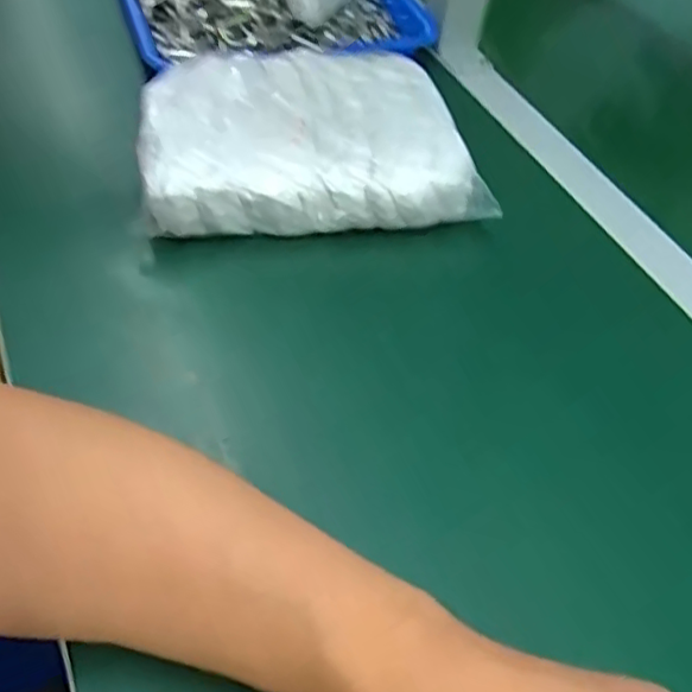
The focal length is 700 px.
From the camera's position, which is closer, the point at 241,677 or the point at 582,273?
the point at 241,677

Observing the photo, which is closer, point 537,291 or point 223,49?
point 537,291

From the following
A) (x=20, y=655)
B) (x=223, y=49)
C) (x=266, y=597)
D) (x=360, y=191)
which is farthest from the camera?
(x=20, y=655)

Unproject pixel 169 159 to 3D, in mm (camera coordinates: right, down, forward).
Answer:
(-112, -118, 439)

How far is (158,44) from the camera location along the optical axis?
551mm

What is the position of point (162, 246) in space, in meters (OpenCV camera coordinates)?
(-0.116, -0.063, 0.438)

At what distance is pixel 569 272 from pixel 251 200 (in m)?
0.216

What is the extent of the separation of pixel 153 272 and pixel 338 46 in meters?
0.258

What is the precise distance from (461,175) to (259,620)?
315 millimetres

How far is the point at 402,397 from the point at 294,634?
24.8cm

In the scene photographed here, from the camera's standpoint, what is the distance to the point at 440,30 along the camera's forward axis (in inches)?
23.83

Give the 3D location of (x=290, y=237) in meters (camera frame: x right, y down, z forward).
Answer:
(-0.037, -0.072, 0.465)

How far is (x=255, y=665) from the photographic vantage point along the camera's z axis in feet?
0.824

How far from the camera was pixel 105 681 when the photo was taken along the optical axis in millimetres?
269

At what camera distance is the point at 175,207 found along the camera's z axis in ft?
1.387

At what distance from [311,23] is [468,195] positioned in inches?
8.97

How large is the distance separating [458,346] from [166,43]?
336 mm

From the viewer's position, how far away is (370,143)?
46.0 centimetres

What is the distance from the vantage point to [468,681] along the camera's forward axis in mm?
225

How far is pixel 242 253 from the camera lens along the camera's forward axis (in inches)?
18.03

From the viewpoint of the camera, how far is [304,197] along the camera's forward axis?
0.433m

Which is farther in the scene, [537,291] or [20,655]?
[20,655]

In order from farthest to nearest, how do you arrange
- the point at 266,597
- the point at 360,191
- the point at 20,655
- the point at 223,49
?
the point at 20,655 → the point at 223,49 → the point at 360,191 → the point at 266,597
